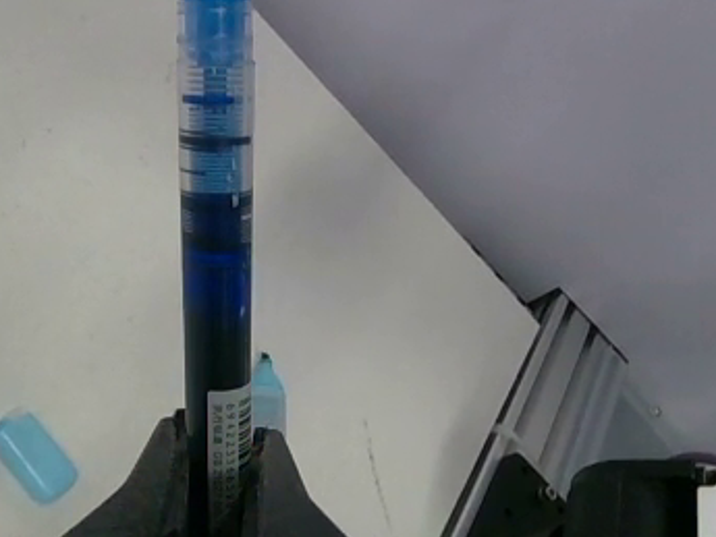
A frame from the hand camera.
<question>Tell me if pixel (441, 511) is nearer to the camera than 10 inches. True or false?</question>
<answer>False</answer>
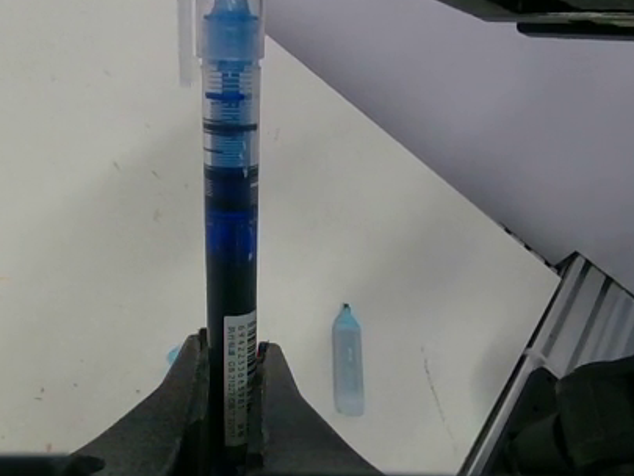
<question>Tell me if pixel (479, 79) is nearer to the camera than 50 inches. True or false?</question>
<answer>True</answer>
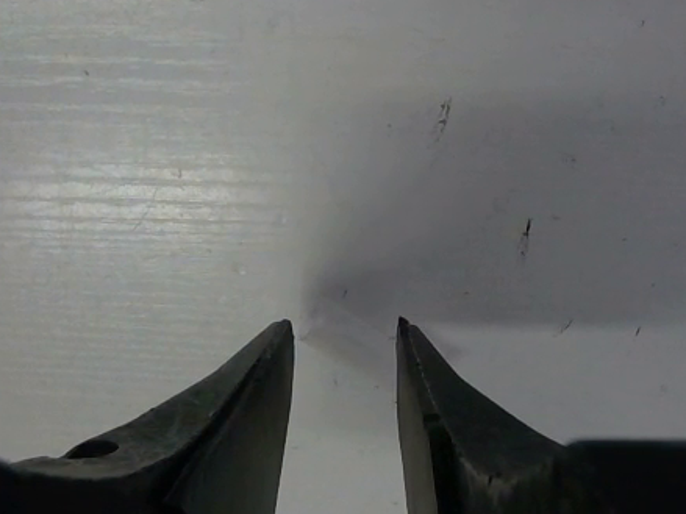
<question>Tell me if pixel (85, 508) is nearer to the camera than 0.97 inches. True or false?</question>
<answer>False</answer>
